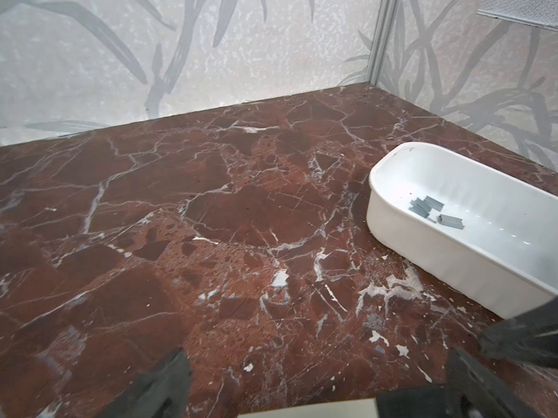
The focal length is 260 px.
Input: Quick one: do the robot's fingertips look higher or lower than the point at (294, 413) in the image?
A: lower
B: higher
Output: B
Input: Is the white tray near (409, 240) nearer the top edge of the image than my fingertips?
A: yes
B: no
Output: A
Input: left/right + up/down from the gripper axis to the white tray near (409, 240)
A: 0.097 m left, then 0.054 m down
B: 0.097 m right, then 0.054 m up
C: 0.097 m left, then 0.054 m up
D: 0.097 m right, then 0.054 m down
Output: D
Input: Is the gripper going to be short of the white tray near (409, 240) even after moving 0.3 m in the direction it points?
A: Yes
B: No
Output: B
